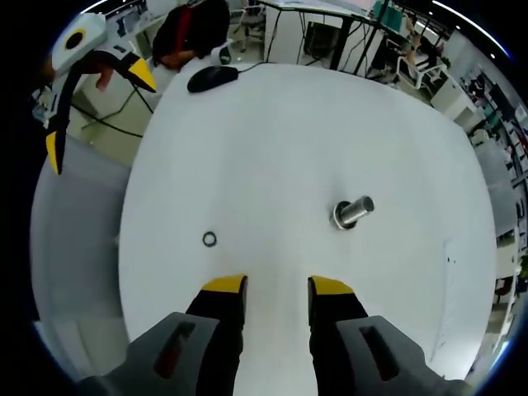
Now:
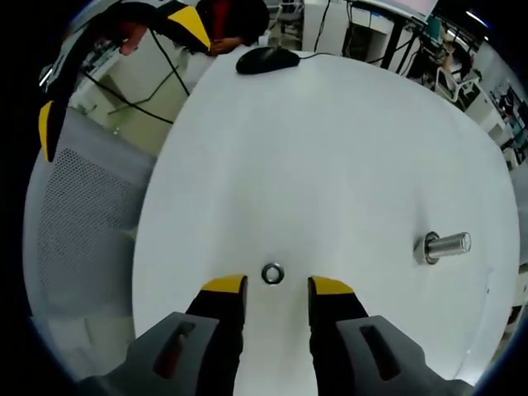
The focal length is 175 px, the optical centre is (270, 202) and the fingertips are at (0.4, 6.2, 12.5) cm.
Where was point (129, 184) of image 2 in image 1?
[111, 192]
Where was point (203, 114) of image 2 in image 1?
[163, 131]
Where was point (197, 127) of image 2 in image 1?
[159, 143]
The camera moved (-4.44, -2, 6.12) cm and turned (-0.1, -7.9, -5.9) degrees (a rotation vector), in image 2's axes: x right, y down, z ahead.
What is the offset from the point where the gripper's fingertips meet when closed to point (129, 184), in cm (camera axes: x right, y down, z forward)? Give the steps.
In image 1: (111, 192)
Lens distortion: too large to triangulate
Depth by eye ≈ 16.6 cm
Right of the camera ≈ -17.5 cm
Down from the camera ≈ -2.2 cm
Offset = (right, down, depth) - fingertips = (-17.5, -2.2, 16.6) - (0.4, 6.2, 12.5) = (-17.9, -8.4, 4.1) cm
Would the fingertips close on that exact spot? no
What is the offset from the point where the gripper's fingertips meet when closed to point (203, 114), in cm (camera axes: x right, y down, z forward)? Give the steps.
In image 1: (163, 131)
Lens distortion: too large to triangulate
Depth by eye ≈ 20.7 cm
Right of the camera ≈ -9.2 cm
Down from the camera ≈ -12.1 cm
Offset = (right, down, depth) - fingertips = (-9.2, -12.1, 20.7) - (0.4, 6.2, 12.5) = (-9.6, -18.3, 8.2) cm
Would the fingertips close on that exact spot? no
